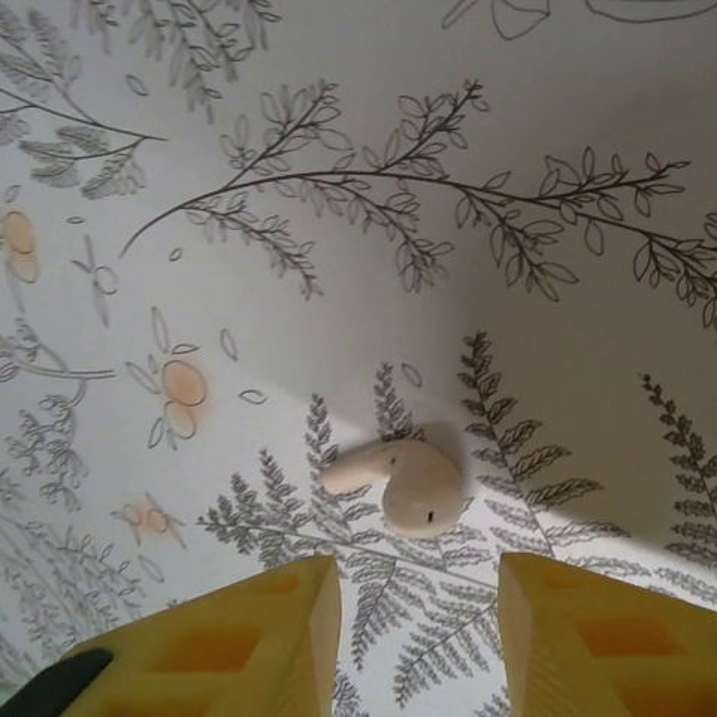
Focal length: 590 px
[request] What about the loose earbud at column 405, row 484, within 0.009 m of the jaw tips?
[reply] Nope
